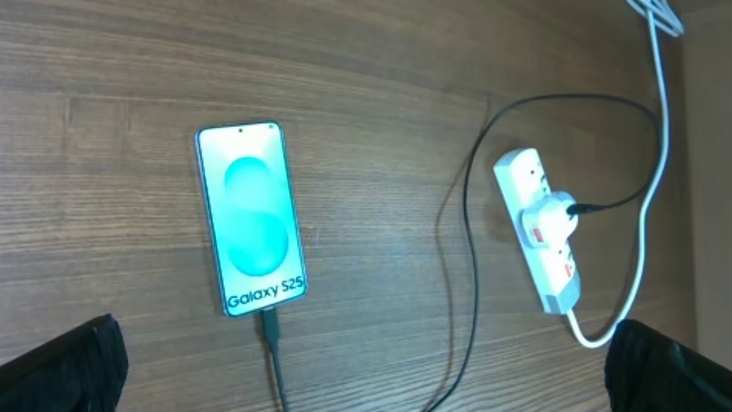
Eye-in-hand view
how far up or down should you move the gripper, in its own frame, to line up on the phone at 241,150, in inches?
Go 3.3 inches down.

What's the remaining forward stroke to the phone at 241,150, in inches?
Close to 11.0 inches.

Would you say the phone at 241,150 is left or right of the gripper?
Left, judging by the image.

